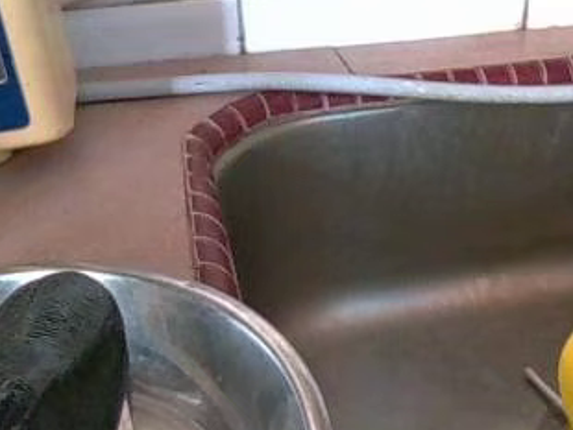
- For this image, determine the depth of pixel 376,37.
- Roughly 51.0 cm
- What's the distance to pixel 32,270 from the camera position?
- Roughly 22.8 cm
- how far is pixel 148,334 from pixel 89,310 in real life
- Roughly 12.8 cm
